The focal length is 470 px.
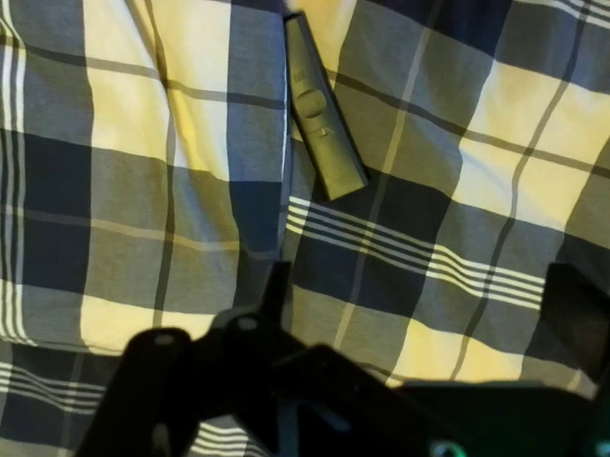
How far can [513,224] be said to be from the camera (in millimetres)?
519

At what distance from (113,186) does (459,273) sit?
1.258 feet

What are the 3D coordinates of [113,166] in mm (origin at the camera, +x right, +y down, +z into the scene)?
(-185, -60, 462)

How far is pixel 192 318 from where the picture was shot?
19.81 inches

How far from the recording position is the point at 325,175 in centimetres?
50.4

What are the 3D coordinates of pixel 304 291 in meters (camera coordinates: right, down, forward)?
(0.000, 0.073, 0.538)

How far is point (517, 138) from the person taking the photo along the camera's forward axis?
0.49 m

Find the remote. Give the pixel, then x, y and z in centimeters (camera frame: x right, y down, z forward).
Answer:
(326,126), at (2.3, -10.7, 49.0)

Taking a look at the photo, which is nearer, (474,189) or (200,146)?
(200,146)

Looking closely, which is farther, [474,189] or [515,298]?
[515,298]

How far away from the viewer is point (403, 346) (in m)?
0.56

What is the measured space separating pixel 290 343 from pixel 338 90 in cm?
42.3

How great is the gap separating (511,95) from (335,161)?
7.63 inches

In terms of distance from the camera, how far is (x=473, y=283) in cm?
53.4

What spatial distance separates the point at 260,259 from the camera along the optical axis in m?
0.50

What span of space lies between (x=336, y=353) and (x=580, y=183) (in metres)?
0.51

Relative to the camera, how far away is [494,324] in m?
0.55

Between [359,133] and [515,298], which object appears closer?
[359,133]
